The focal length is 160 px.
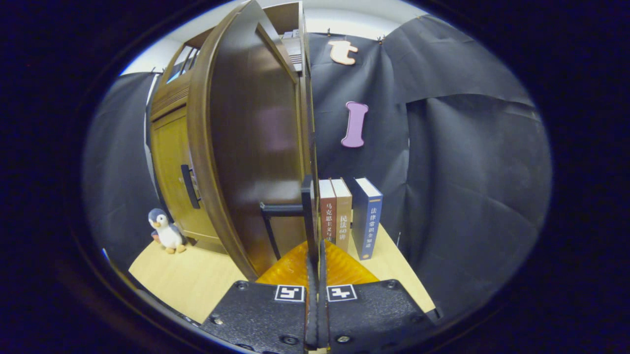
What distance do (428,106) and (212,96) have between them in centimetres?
85.3

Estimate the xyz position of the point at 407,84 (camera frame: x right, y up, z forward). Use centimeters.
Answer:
(52.4, 62.3, 61.7)

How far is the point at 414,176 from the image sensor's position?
31.58 inches

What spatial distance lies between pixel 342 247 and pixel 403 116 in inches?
36.00

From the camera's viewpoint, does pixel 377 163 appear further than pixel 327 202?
Yes

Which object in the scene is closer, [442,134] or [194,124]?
[194,124]

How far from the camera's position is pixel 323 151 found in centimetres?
86.4

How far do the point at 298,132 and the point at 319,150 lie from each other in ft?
1.839

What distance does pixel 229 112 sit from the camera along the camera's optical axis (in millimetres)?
86

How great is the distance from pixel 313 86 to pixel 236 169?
868 mm

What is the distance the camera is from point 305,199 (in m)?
0.099

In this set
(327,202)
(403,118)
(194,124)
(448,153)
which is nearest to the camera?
(194,124)

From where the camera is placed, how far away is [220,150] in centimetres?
8.2

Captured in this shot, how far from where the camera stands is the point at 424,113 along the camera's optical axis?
0.596 m

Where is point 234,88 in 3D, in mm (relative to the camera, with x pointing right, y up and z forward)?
(-59, 76, 84)

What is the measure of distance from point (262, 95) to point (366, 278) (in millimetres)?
196

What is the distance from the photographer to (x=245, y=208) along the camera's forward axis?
0.367 feet

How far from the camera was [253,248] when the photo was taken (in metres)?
0.114

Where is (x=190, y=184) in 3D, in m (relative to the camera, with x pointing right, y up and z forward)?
(-0.335, -0.011, 0.320)

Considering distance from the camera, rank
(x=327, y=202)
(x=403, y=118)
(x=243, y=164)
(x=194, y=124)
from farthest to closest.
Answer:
(x=403, y=118) → (x=327, y=202) → (x=243, y=164) → (x=194, y=124)

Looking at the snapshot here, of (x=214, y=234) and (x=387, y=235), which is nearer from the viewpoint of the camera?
(x=214, y=234)

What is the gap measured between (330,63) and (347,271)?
3.514 ft

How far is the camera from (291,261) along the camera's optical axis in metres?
0.104
